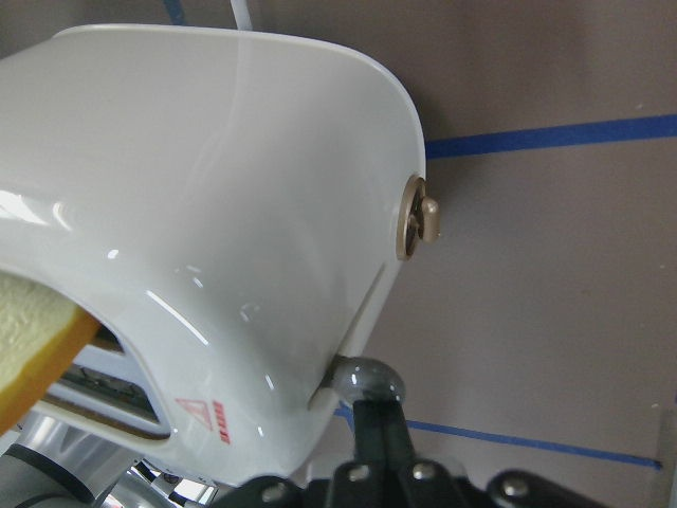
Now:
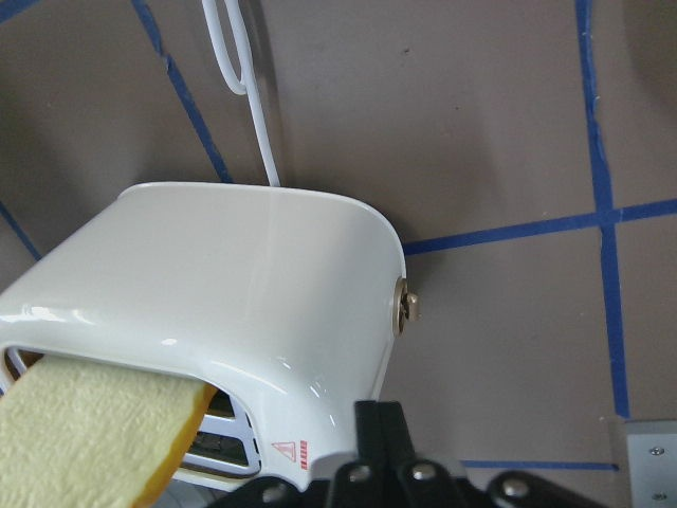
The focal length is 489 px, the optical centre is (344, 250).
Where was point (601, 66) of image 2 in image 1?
out of view
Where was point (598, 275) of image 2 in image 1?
out of view
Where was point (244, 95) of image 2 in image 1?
out of view
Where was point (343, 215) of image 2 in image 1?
[339, 73]
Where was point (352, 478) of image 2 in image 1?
on the gripper
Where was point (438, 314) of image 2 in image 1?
[461, 247]
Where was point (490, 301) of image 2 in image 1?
[536, 234]
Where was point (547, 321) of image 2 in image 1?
[611, 271]
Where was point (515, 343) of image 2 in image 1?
[560, 296]
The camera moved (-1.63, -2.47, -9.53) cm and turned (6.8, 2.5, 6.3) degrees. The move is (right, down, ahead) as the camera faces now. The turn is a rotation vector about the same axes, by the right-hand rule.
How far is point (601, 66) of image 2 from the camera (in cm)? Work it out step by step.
Same point in image 1: out of view, so can't triangulate
Depth by eye ≈ 25.4 cm
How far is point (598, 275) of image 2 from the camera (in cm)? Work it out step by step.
Same point in image 1: out of view, so can't triangulate
Depth by eye ≈ 32.3 cm
